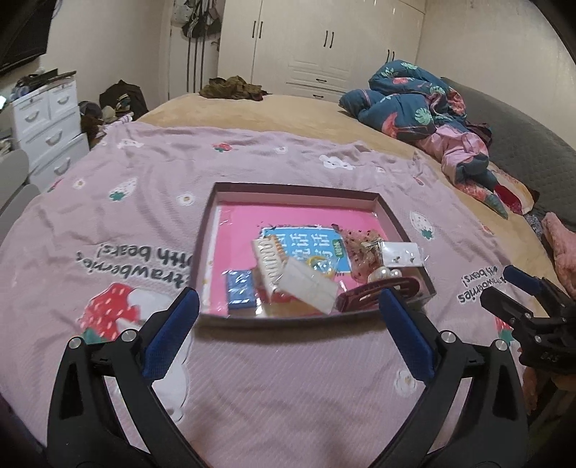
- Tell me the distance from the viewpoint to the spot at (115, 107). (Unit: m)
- 1.277m
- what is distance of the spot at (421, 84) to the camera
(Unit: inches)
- 34.6in
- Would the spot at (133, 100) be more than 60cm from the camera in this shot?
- yep
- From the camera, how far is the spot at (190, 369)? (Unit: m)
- 0.167m
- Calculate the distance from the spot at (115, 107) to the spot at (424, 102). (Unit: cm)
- 231.2cm
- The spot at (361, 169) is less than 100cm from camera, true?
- yep
